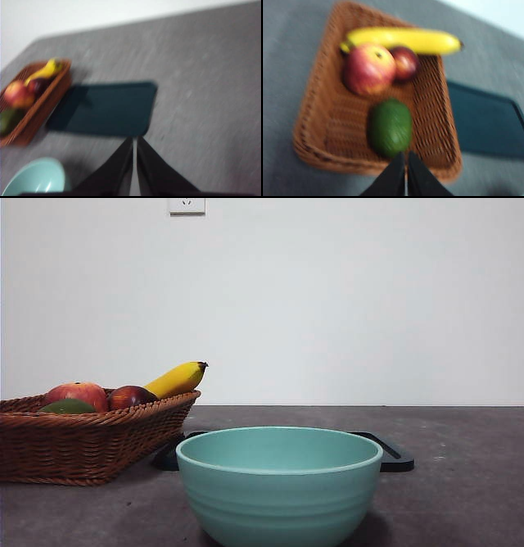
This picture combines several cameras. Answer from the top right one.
Depth to the brown wicker basket located at (319,133), please. Reply in plain English.
Answer:
Maybe 276 millimeters.
Guess how far the yellow banana located at (403,39) is from the lens. Reply in plain English.
Answer:
It's 381 millimeters away.
Which is further into the scene, pixel (341,5) or the dark green avocado located at (390,126)? Reply in plain English.
Answer:
It's pixel (341,5).
What's the range from the camera to pixel (514,65)? Reply in plain English.
Answer:
Looks like 671 millimeters.
Looking at this photo, what's the depth of pixel (428,191)? Reply in plain English.
Answer:
I'd say 81 millimeters.
For my depth test, please say which of pixel (514,136) and pixel (418,6) is the farther object. Reply in plain English.
Answer:
Pixel (418,6) is more distant.
